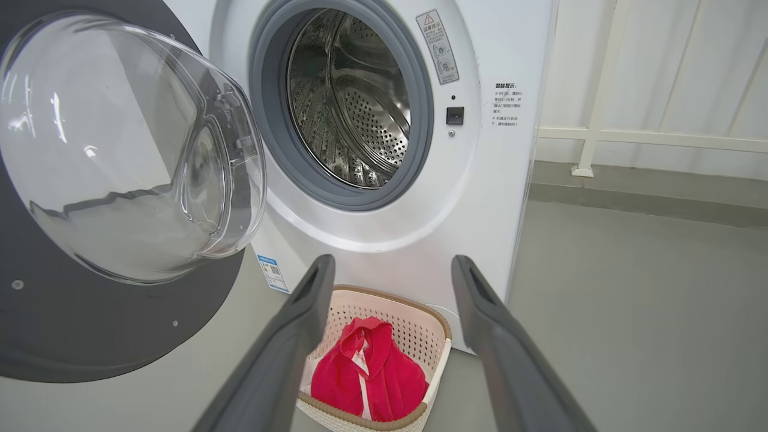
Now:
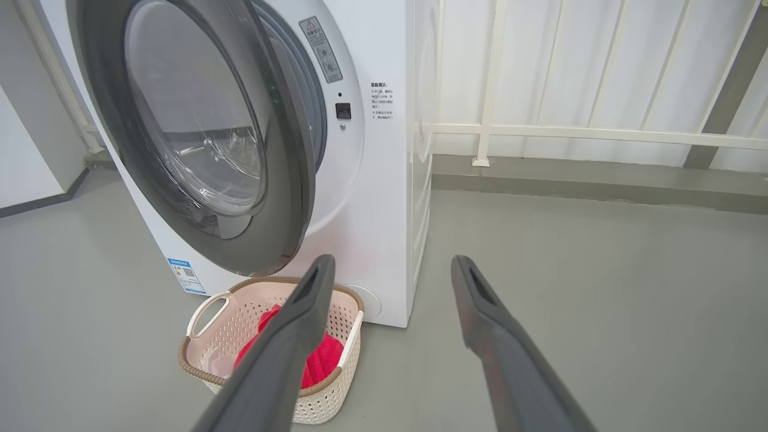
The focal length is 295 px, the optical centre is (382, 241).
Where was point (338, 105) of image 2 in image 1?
[450, 110]
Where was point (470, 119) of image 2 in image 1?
[573, 122]
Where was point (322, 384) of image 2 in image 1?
[405, 421]
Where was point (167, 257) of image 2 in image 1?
[257, 254]
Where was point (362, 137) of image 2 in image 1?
[475, 145]
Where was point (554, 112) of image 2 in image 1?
[680, 117]
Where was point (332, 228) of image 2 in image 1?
[425, 243]
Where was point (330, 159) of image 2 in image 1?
[432, 169]
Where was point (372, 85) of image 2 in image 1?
[497, 86]
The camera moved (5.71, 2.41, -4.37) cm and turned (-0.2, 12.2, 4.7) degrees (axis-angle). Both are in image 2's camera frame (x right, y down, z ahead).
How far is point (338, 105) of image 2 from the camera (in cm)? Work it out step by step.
Same point in image 1: (450, 110)
Lens distortion: small
With the camera's turn undone = (450, 110) rotated by (0.2, -12.2, -4.7) degrees = (375, 109)
Disparity in x = 375 - 338 = 37 px
Pixels from centre = 375 - 382 = -7 px
Depth = (focal length × move right - pixels from centre × move ahead) / disparity = (295 × 5.71 - (-7) × (-4.37)) / 37 = (1684.45 - 30.59) / 37 = 1653.86 / 37 = 44.7 cm
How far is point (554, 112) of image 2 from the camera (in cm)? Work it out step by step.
Same point in image 1: (680, 117)
Lens distortion: too large to triangulate
Depth by eye ≈ 119.2 cm
